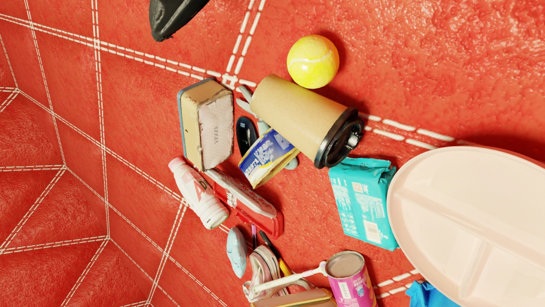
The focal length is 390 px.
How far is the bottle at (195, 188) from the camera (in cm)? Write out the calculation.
Opposite edges: (172, 159), (220, 224)
True size parallel to the image plane ≈ 19.9 cm
Size in the image = sqrt((220 - 172)^2 + (224 - 159)^2) = 81 px
Distance = focal length * true size / size in the image = 390 * 19.9 / 81 = 95.8 cm
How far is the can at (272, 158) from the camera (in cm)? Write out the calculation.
Opposite edges: (245, 177), (286, 139)
True size parallel to the image plane ≈ 8.8 cm
Size in the image = sqrt((286 - 245)^2 + (177 - 139)^2) = 56 px
Distance = focal length * true size / size in the image = 390 * 8.8 / 56 = 61.3 cm
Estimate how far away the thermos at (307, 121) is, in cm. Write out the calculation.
Opposite edges: (264, 77), (350, 152)
True size parallel to the image plane ≈ 15.1 cm
Size in the image = sqrt((350 - 264)^2 + (152 - 77)^2) = 114 px
Distance = focal length * true size / size in the image = 390 * 15.1 / 114 = 51.7 cm
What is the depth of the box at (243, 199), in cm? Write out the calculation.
Opposite edges: (203, 173), (283, 231)
True size parallel to the image plane ≈ 20.5 cm
Size in the image = sqrt((283 - 203)^2 + (231 - 173)^2) = 99 px
Distance = focal length * true size / size in the image = 390 * 20.5 / 99 = 80.8 cm
